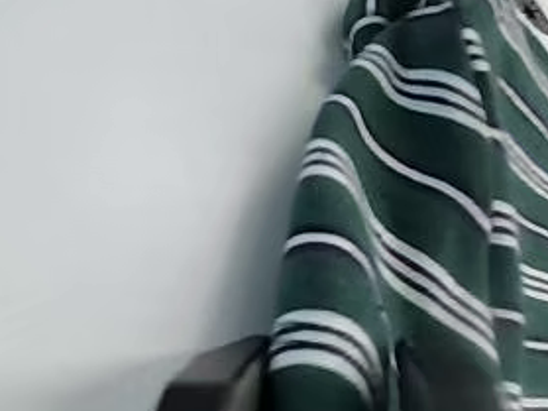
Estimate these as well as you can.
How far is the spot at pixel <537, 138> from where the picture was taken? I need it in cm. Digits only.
18.5

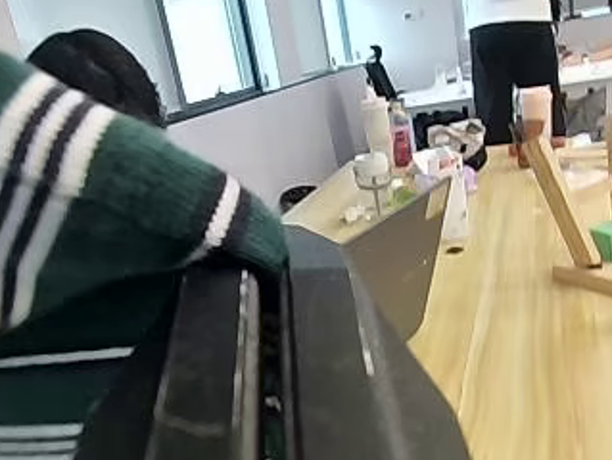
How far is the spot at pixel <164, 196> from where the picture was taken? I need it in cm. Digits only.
7.1

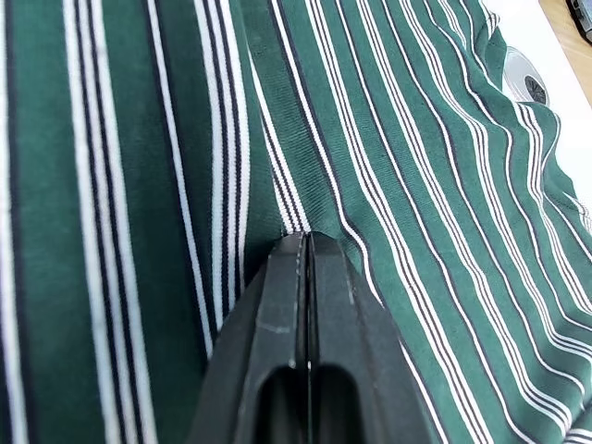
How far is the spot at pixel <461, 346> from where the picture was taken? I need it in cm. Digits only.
12.1

